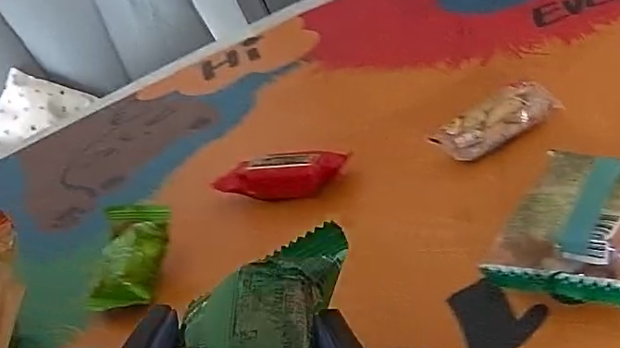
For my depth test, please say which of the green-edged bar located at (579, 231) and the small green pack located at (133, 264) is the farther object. The small green pack is further.
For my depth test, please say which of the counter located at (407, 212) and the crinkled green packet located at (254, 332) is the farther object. The counter is further.
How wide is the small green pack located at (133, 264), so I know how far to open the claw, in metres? Looks like 0.031 metres.
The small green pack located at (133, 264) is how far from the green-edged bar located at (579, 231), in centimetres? About 20.8 centimetres, straight-line.
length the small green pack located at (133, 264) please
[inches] 2.2 inches.
